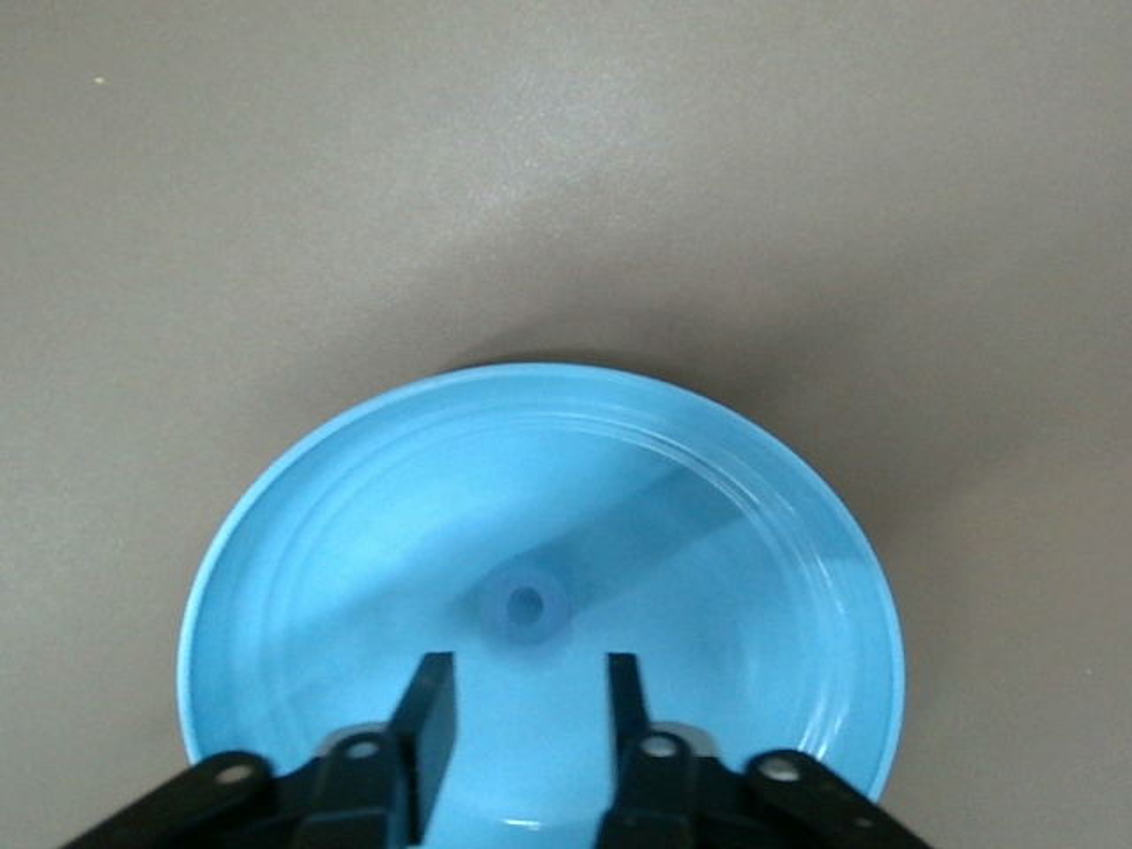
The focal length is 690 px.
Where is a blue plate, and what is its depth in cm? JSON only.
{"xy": [536, 517], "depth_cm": 19.4}
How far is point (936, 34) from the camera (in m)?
0.170
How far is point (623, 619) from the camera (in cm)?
19.9
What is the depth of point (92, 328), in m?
0.187
